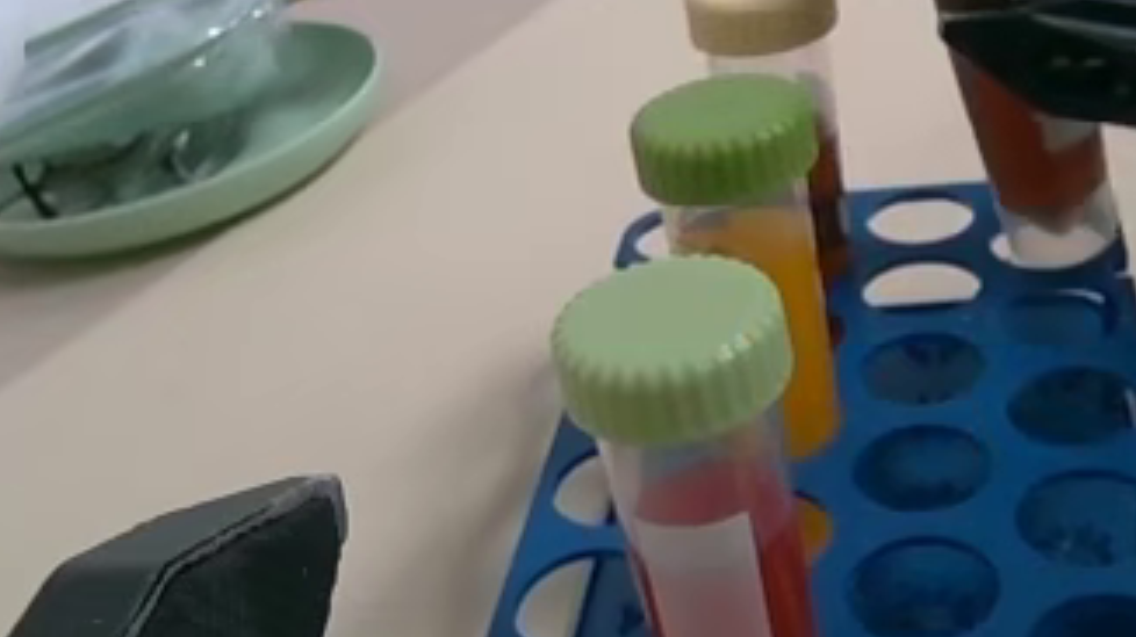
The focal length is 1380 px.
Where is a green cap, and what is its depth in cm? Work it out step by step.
Position in the image: (674, 349)
Edges: (561, 379), (784, 323)
Span in the image = √((784 - 561)² + (379 - 323)²) = 230 px
Physical span ≈ 3.3 cm
Depth = focal length · physical span / span in the image = 1380 · 3.3 / 230 = 19.8 cm
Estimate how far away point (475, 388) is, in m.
0.407
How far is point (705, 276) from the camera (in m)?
0.206
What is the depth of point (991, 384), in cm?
29.1
